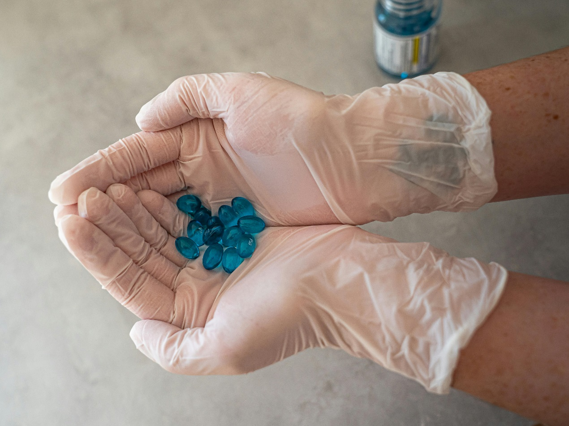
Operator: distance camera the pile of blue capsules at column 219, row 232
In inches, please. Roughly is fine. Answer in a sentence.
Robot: The pile of blue capsules at column 219, row 232 sits 15 inches from the camera.
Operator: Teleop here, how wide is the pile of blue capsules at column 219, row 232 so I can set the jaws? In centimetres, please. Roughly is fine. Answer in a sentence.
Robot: The real width of the pile of blue capsules at column 219, row 232 is roughly 4 centimetres.
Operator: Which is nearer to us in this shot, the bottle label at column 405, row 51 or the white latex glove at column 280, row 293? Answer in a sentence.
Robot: Of the two, the bottle label at column 405, row 51 and the white latex glove at column 280, row 293, the one nearest the camera is the white latex glove.
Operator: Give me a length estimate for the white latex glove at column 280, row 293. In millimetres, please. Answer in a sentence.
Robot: In the real world, the longest dimension of the white latex glove at column 280, row 293 is about 215 millimetres.
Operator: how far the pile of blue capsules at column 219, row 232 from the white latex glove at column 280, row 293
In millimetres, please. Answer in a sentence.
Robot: A string stretched from the pile of blue capsules at column 219, row 232 to the white latex glove at column 280, row 293 would measure 61 millimetres.
